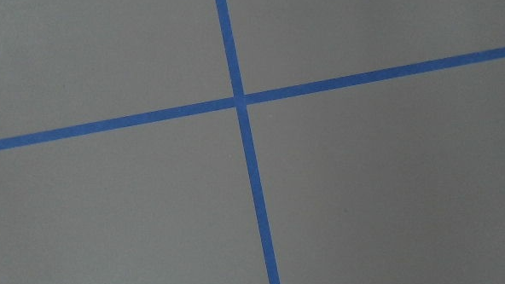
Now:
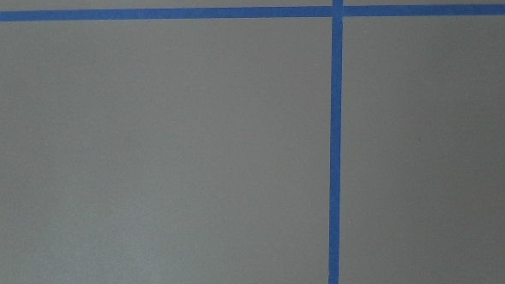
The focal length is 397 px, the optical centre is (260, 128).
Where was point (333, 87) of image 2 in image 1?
[251, 174]
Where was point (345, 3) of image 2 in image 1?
[245, 93]
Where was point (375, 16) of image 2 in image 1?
[277, 99]
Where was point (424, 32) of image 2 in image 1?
[326, 106]
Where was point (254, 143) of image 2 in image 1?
[182, 246]
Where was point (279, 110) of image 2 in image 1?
[201, 208]
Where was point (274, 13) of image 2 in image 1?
[177, 113]
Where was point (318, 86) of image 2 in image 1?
[235, 176]
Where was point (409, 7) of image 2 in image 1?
[306, 85]
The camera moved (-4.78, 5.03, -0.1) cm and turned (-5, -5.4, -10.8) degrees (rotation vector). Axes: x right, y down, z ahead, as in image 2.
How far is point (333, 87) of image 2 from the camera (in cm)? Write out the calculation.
Same point in image 1: (251, 174)
Lens distortion: small
Without the rotation = (251, 174) rotated by (5, 5.4, 10.8) degrees = (283, 140)
Disparity in y = 140 - 87 = 53 px
Pixels from centre = 140 - 128 = 12 px
Depth = (focal length * move down - pixels from centre * move ahead) / disparity = (397 * 5.03 - 12 * (-0.1)) / 53 = (1996.91 - (-1.2)) / 53 = 1998.11 / 53 = 37.7 cm
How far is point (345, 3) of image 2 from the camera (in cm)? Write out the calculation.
Same point in image 1: (245, 93)
Lens distortion: small
Without the rotation = (245, 93) rotated by (5, 5.4, 10.8) degrees = (293, 59)
Disparity in y = 59 - 3 = 56 px
Pixels from centre = 59 - 128 = -69 px
Depth = (focal length * move down - pixels from centre * move ahead) / disparity = (397 * 5.03 - (-69) * (-0.1)) / 56 = (1996.91 - 6.9) / 56 = 1990.01 / 56 = 35.5 cm
